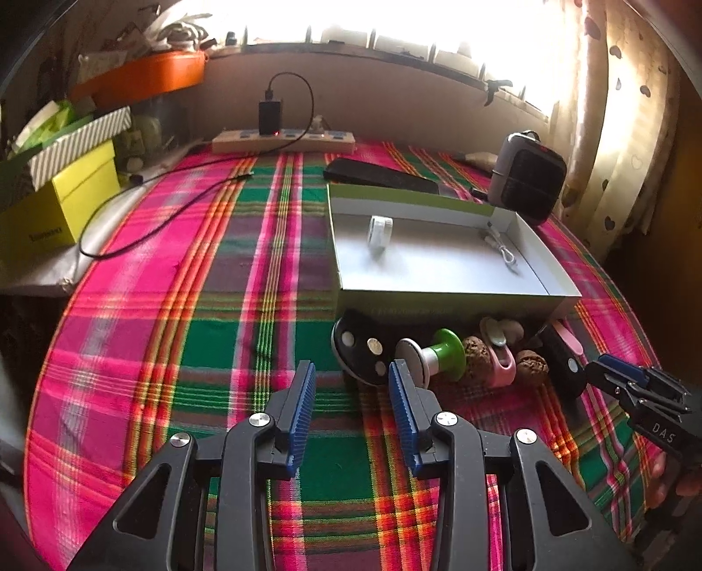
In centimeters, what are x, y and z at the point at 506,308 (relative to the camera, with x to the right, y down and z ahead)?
(11.9, 0.7, 18.5)

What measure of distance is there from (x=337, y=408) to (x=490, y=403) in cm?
10.3

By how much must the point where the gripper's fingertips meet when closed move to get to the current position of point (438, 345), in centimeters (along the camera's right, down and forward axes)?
(5.2, -0.7, 2.3)

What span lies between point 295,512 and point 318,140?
1.581 ft

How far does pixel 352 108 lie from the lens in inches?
19.45

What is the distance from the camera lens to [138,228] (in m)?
0.228

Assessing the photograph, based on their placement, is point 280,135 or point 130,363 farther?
point 280,135

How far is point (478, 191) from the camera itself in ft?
1.297

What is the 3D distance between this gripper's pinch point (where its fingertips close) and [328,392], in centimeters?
3.1

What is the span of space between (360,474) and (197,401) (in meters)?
0.101

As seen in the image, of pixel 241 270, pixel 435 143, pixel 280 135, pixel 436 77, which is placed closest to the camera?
pixel 241 270

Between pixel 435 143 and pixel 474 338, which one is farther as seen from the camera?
pixel 435 143

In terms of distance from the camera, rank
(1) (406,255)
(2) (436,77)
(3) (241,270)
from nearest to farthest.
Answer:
1. (3) (241,270)
2. (1) (406,255)
3. (2) (436,77)

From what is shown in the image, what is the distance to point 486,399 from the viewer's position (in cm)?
15.8

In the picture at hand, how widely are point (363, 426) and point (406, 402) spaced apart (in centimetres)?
6.5

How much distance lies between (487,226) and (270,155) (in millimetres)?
353

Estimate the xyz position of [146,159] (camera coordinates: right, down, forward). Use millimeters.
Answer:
(-379, -259, 345)

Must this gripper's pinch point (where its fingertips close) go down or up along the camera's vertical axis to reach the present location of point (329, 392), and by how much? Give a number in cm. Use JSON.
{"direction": "down", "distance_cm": 2.0}

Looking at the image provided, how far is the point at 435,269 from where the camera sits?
0.779 ft

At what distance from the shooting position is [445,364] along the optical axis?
0.147 metres

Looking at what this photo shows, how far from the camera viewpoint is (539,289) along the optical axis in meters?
0.248

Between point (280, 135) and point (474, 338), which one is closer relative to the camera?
point (474, 338)

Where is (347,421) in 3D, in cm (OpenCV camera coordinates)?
(-0.2, 6.8, 14.0)

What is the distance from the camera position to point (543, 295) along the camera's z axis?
183mm

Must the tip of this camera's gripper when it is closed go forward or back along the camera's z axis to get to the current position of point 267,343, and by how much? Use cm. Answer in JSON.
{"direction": "forward", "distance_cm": 3.6}

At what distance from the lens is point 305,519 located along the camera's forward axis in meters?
0.100

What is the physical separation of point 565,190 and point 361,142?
0.475m
